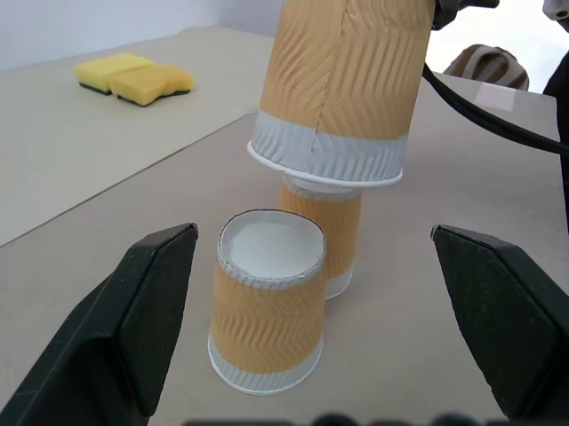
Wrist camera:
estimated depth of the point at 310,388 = 7.6 inches
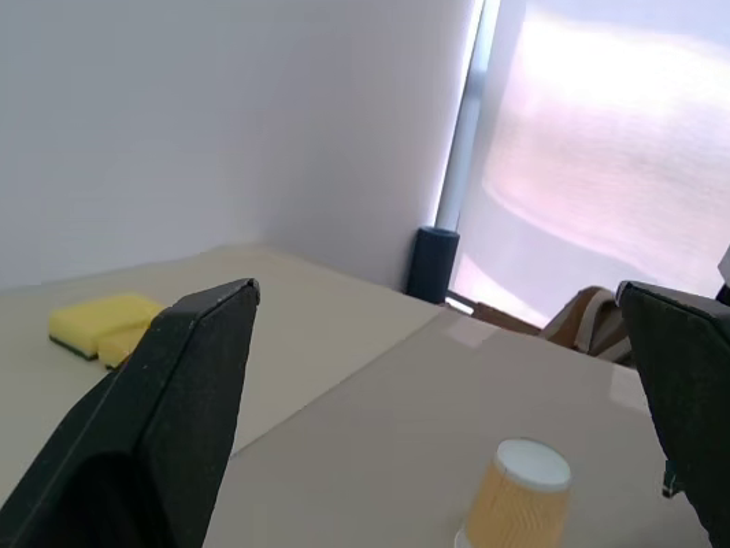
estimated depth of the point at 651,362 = 3.4 inches
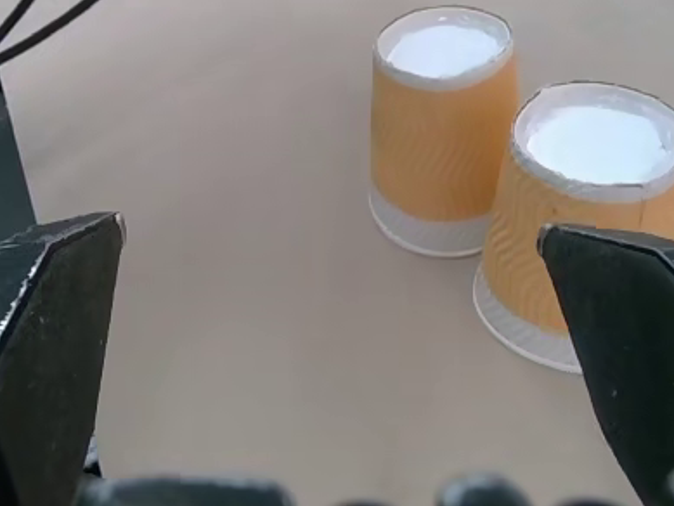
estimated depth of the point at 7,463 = 2.4 inches
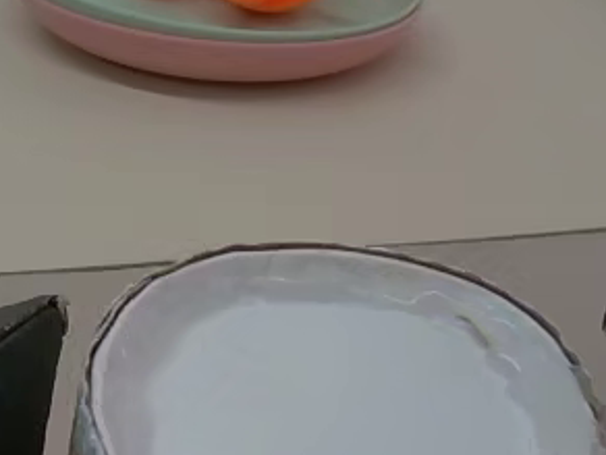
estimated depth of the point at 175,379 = 3.2 inches
